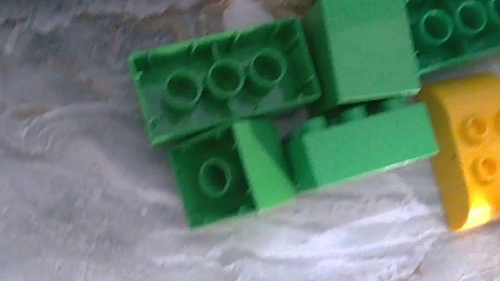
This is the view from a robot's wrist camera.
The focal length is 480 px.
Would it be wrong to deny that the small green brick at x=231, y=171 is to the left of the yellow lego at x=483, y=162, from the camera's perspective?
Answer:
yes
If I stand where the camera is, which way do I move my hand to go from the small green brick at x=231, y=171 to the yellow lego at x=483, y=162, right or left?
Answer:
right
